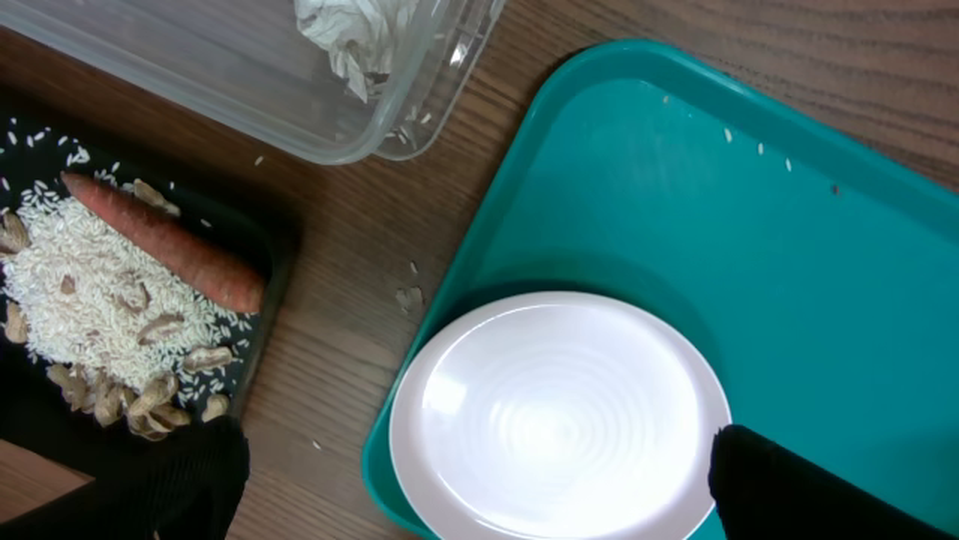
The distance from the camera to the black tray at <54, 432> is 0.306 m.
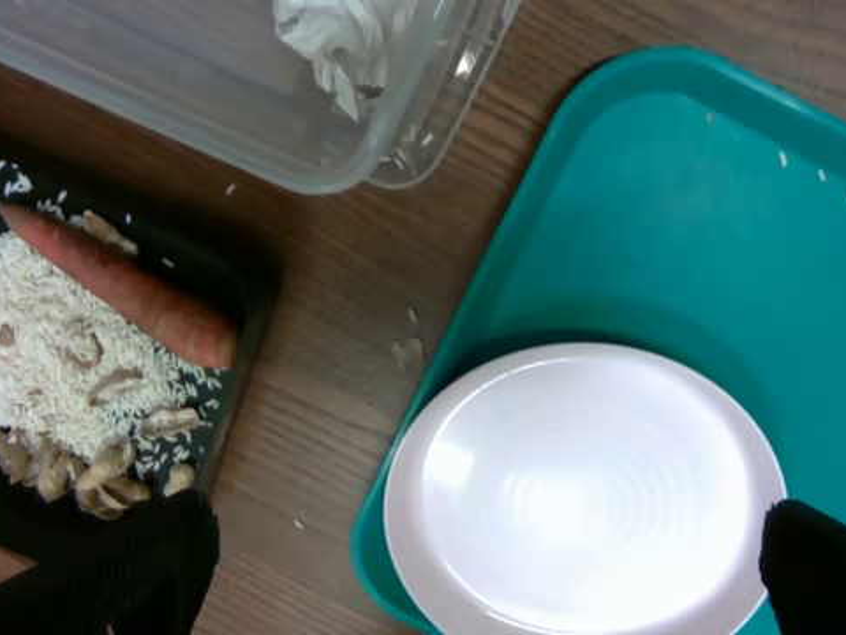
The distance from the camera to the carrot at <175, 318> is 0.250 m.
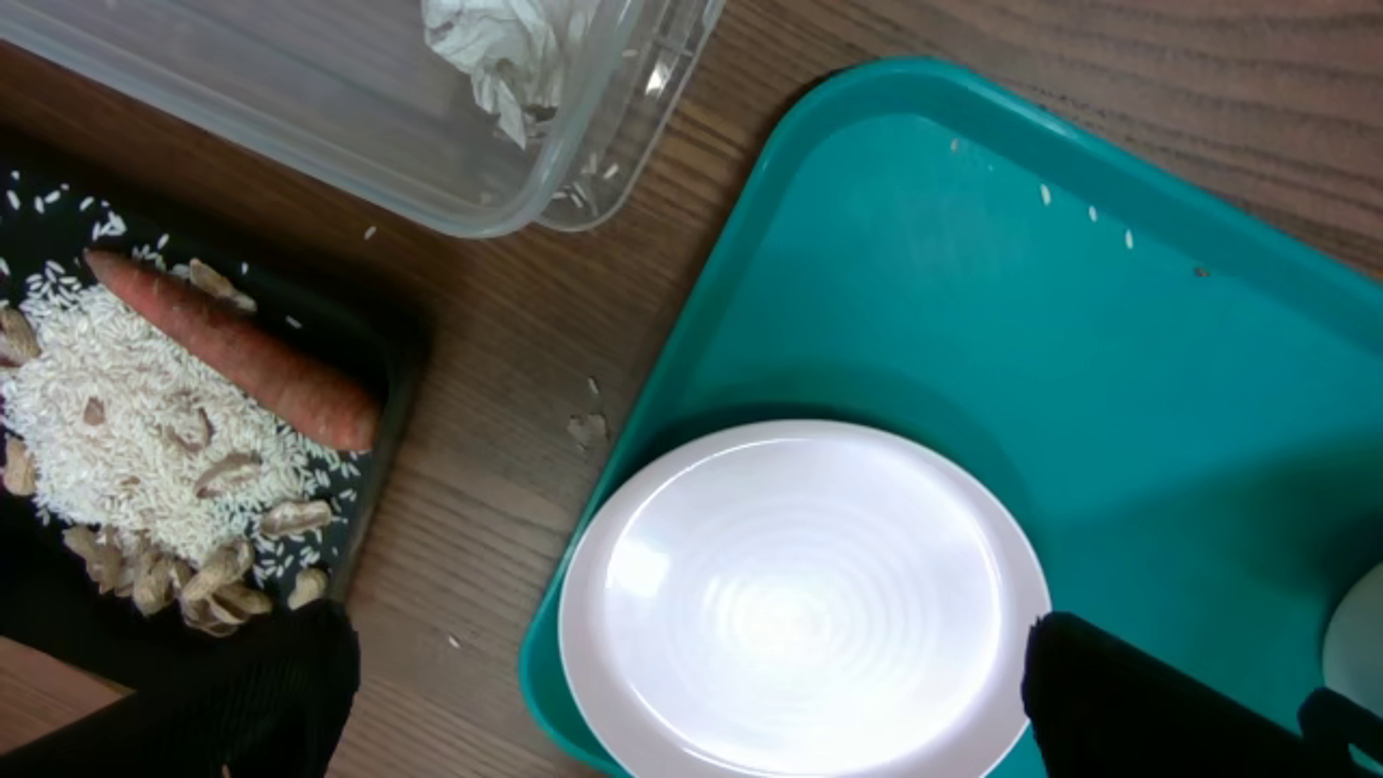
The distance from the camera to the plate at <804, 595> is 0.286 m.
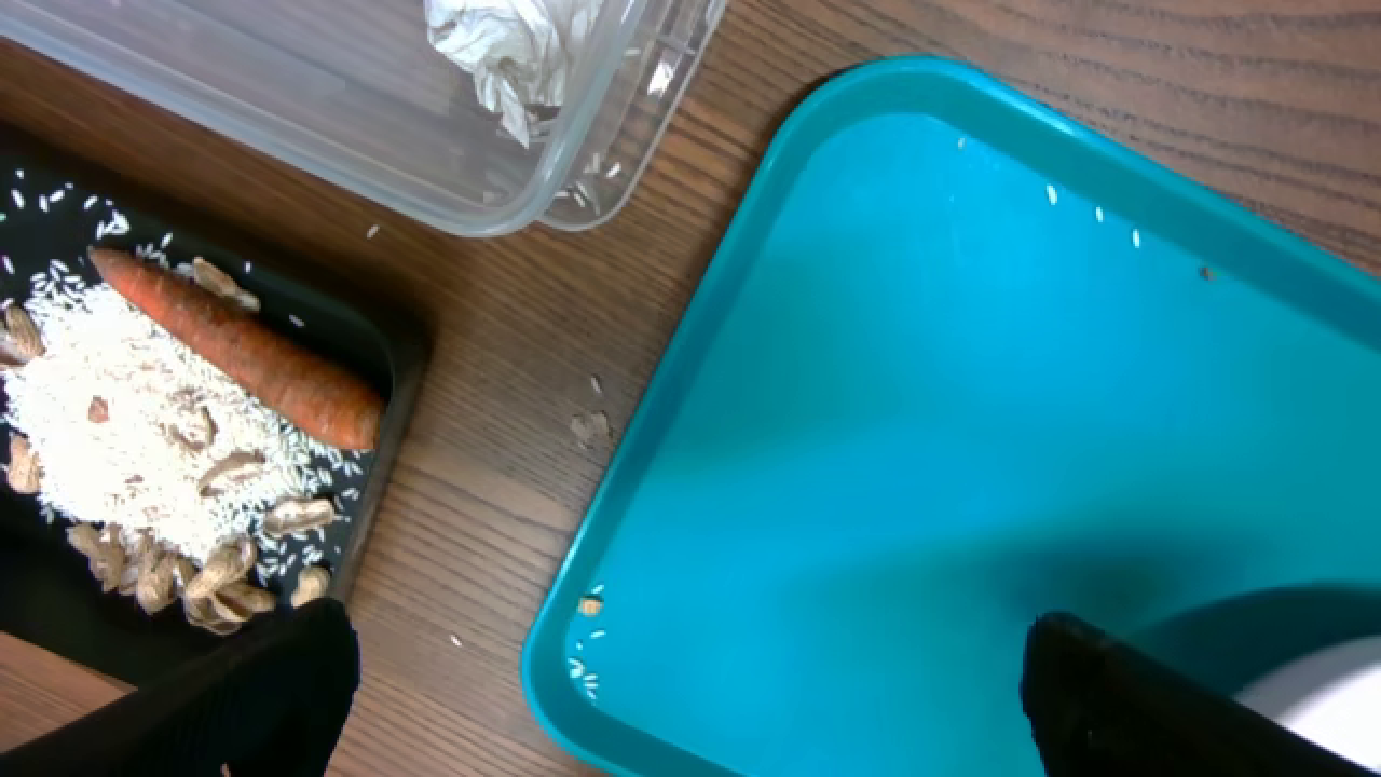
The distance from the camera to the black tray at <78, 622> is 0.306 m.
